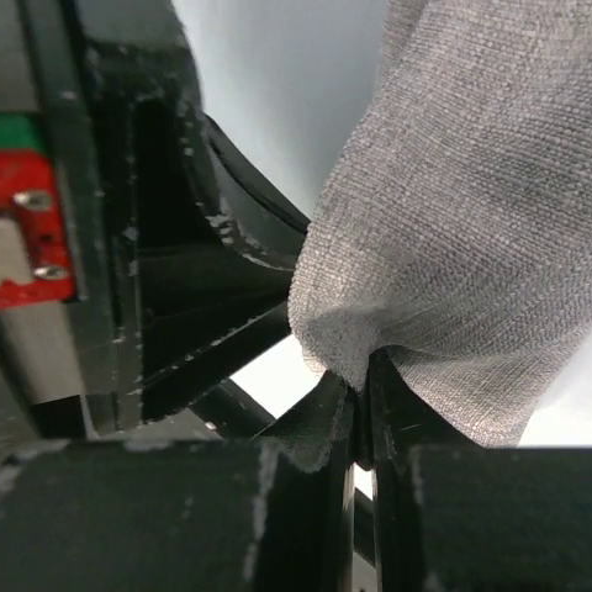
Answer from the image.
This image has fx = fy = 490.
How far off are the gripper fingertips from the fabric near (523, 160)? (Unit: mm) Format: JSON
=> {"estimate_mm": 74}
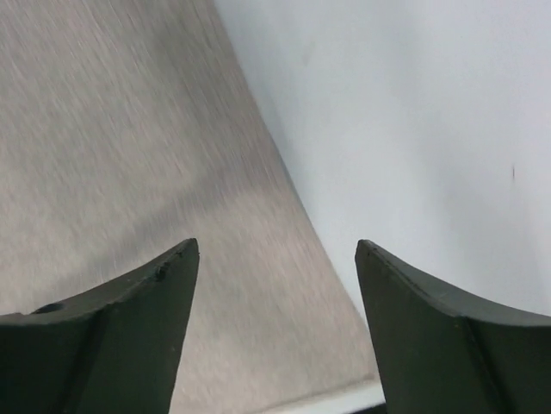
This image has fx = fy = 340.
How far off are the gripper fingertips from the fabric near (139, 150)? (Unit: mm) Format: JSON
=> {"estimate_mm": 143}
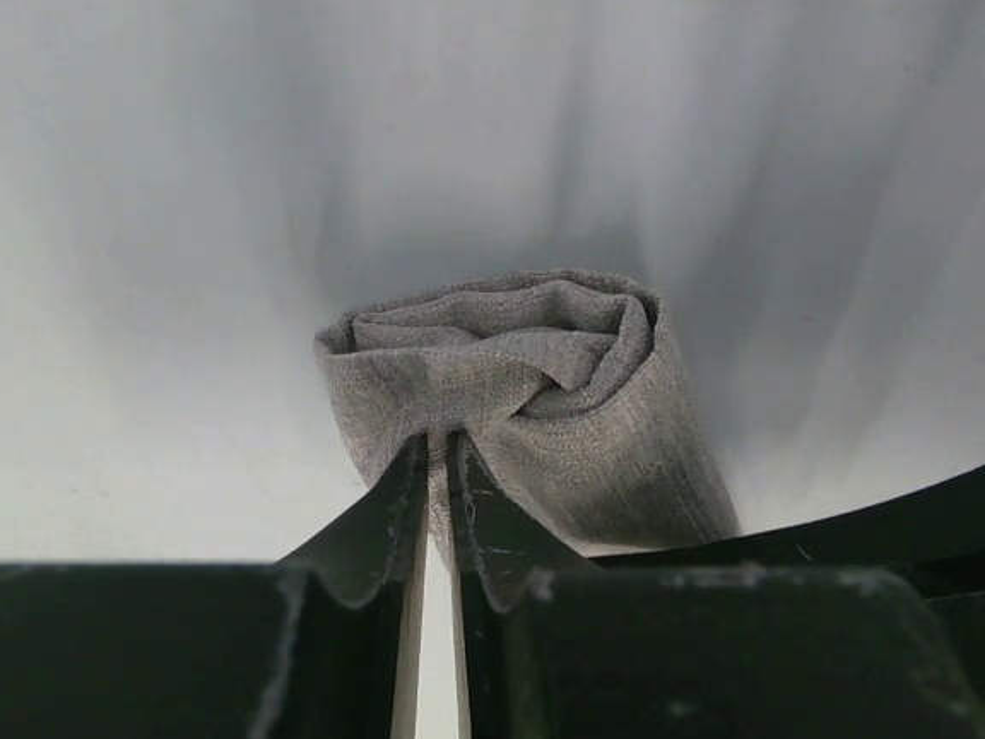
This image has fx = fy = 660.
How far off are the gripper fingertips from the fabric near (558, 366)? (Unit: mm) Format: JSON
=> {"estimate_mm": 33}
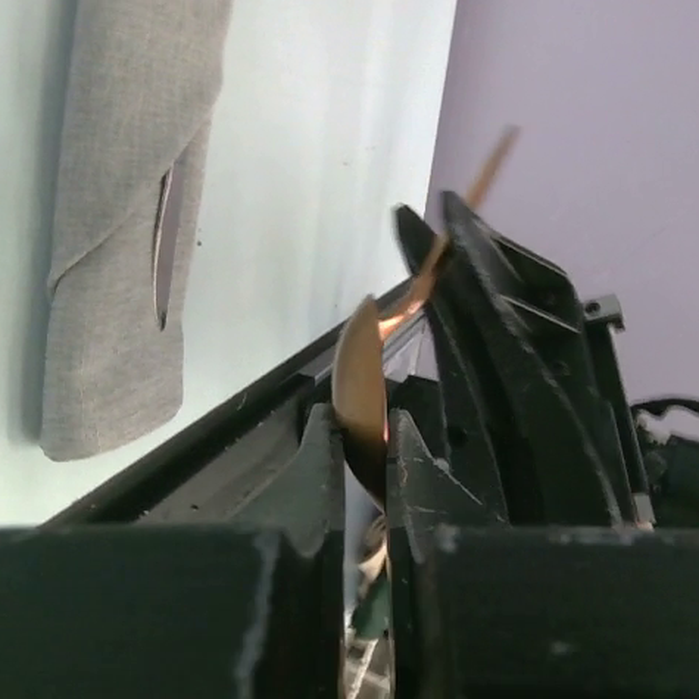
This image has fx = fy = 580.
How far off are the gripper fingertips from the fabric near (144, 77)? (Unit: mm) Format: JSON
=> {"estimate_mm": 198}
